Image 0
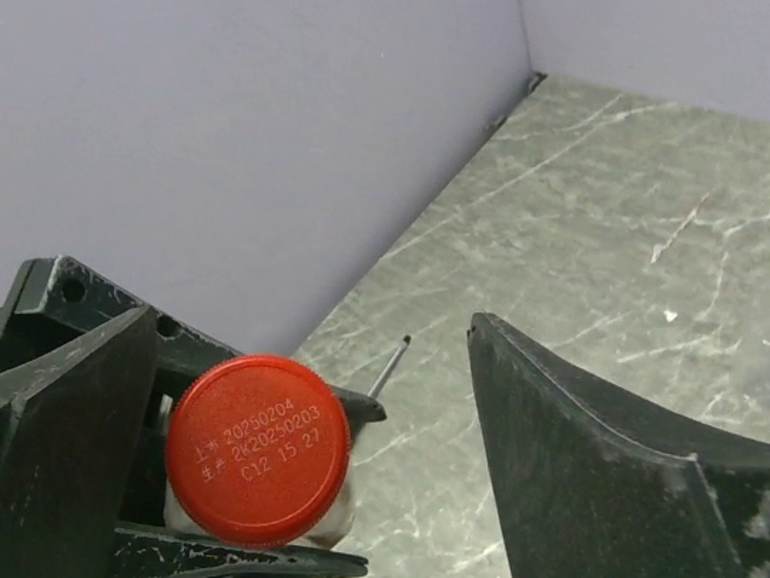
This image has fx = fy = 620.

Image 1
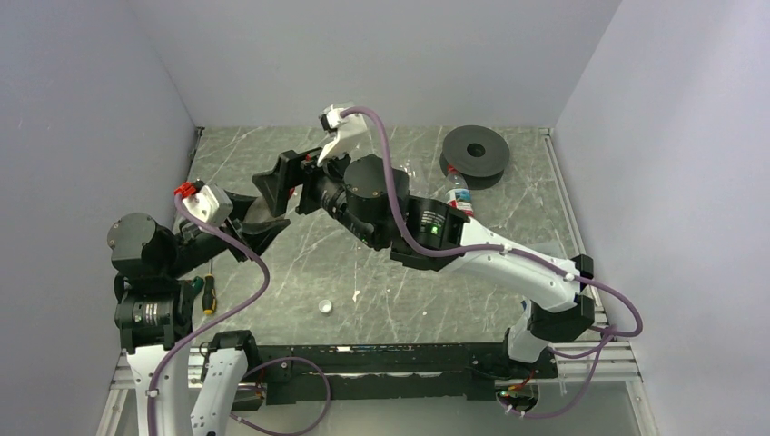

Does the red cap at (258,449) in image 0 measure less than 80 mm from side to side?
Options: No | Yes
Yes
